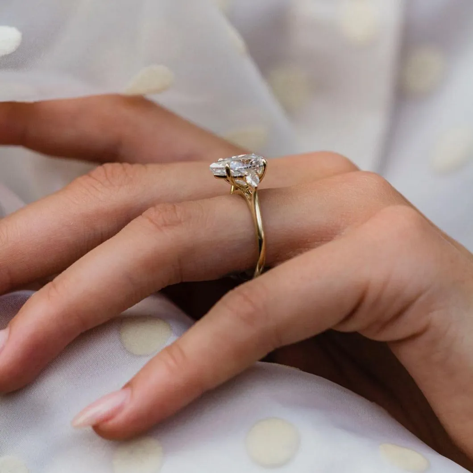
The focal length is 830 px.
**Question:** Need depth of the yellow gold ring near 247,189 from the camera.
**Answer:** approximately 16 cm

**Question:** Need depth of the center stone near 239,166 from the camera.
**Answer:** approximately 16 cm

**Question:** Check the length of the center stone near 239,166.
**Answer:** approximately 1 cm

